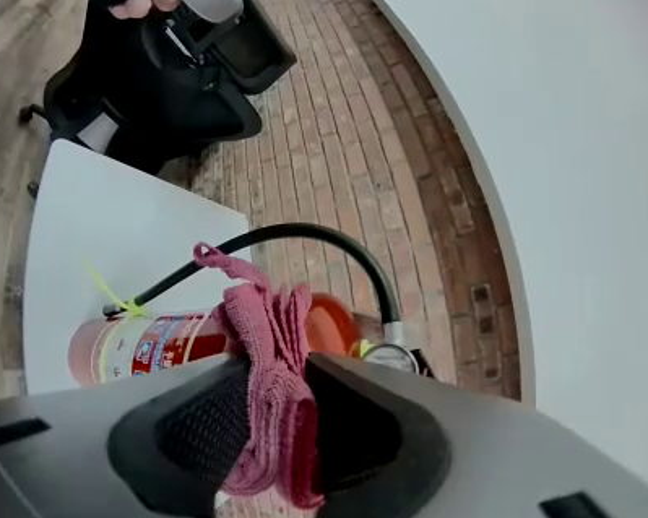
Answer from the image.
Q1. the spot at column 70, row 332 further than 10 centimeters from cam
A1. Yes.

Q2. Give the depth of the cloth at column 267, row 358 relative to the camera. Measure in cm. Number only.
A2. 10.0

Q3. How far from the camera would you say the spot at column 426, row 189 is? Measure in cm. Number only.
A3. 63.6

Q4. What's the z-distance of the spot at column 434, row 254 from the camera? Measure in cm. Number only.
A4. 61.7

